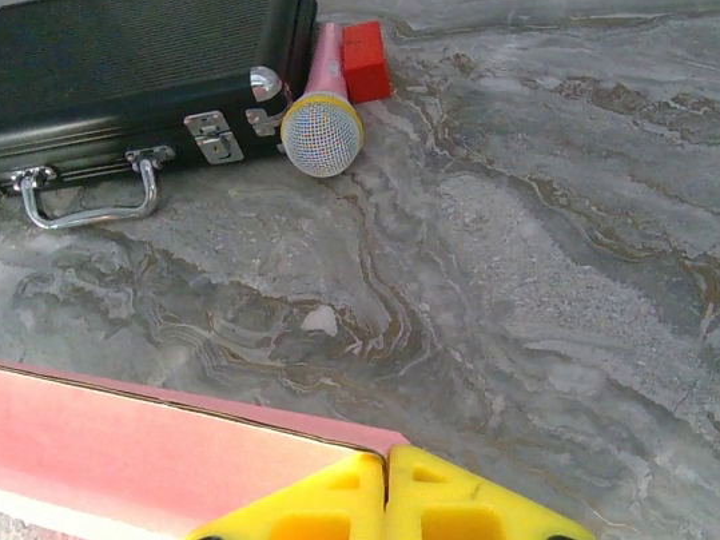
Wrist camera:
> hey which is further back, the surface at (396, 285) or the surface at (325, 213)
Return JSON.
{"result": "surface at (325, 213)"}
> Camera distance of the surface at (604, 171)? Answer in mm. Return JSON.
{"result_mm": 305}
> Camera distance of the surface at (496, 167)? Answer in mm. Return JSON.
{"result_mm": 327}
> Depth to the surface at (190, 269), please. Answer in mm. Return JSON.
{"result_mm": 335}
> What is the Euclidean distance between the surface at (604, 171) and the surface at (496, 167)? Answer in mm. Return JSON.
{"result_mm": 64}
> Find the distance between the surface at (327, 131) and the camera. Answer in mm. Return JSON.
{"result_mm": 320}
